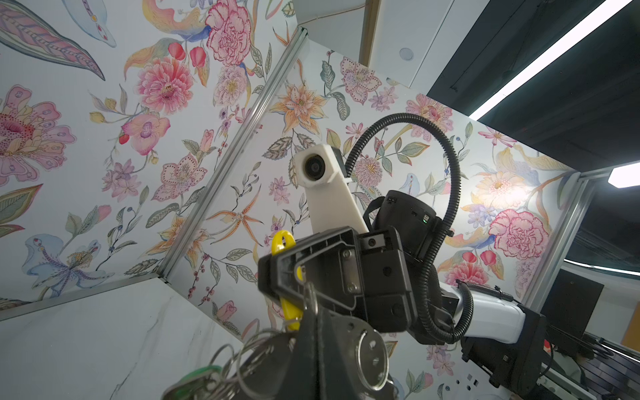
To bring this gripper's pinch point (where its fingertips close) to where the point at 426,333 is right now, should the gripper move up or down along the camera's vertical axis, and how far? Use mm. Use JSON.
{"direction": "down", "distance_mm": 85}

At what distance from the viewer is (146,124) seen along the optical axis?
1.611 feet

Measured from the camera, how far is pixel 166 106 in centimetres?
51.3

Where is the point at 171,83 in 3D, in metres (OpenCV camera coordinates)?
(-0.325, -0.231, 0.501)

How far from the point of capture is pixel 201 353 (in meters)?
0.545

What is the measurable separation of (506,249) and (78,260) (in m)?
1.141

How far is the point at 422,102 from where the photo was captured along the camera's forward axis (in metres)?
0.786

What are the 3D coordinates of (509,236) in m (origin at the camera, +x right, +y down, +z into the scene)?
(0.606, 0.125, 0.703)

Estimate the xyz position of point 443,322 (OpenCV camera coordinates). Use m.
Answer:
(0.139, 0.131, 0.245)

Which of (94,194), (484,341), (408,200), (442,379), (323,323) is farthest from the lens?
(442,379)

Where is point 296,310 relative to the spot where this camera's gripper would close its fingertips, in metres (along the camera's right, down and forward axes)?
(-0.010, 0.004, 0.021)

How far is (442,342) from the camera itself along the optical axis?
0.800ft

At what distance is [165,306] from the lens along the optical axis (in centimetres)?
61.6

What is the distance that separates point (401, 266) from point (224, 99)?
69.0 centimetres

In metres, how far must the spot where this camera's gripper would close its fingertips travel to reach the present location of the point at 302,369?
0.031

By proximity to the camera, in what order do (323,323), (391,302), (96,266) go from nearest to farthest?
(323,323), (391,302), (96,266)

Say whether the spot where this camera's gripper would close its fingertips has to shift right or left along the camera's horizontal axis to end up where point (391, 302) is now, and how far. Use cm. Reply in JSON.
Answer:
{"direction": "right", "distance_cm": 4.9}

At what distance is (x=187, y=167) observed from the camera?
0.663m

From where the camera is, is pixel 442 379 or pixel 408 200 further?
pixel 442 379

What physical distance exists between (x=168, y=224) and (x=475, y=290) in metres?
0.804

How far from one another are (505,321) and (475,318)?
0.071 m

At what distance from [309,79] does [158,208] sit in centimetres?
64.1

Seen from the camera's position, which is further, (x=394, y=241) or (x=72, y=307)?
(x=72, y=307)

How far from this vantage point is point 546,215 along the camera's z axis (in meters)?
0.701

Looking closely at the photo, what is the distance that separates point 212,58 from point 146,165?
29.7cm

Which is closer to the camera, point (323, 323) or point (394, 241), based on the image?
point (323, 323)

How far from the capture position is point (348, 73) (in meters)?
0.826
